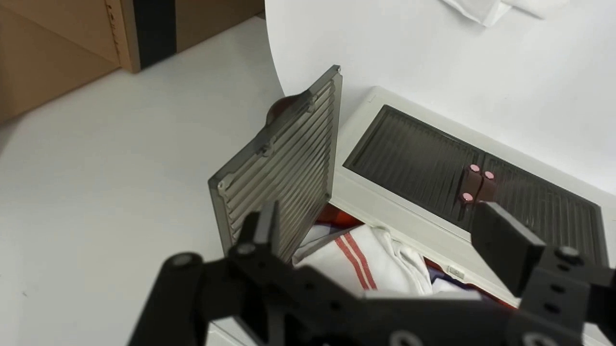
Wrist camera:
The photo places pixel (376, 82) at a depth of 69.7 cm.
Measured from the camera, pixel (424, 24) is 59.1 cm away.
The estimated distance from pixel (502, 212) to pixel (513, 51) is 51.8 cm.
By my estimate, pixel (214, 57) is 122.0 cm from the camera.
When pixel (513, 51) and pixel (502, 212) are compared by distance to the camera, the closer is pixel (502, 212).
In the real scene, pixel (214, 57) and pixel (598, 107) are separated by 106.7 cm, point to point.
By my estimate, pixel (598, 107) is 54.1 cm from the camera.
